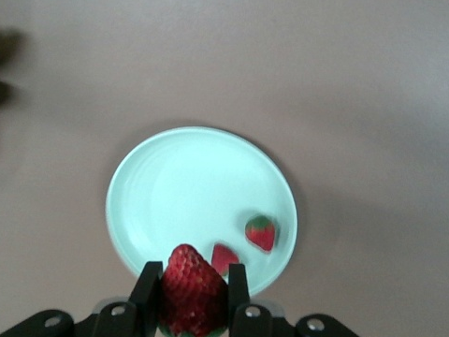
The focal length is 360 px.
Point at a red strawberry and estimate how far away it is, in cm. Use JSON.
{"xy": [261, 231], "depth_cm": 36.4}
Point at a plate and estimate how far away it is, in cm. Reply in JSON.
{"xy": [190, 186], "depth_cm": 38.5}
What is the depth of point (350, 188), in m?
0.364
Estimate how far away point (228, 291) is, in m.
0.137
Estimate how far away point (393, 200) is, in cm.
36.0
